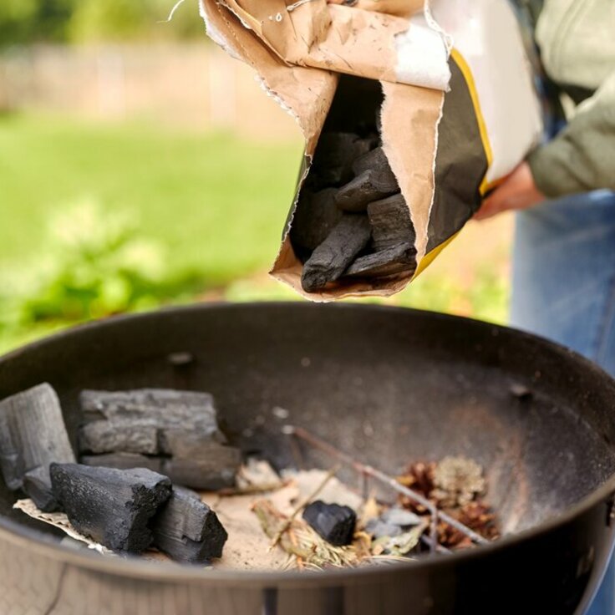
The gray charcoal piece located at x=184, y=467 measures 4 cm across.
The estimated length of the gray charcoal piece located at x=184, y=467 is 13 cm.
Along the camera's viewing axis, the gray charcoal piece located at x=184, y=467 is 100 cm out.
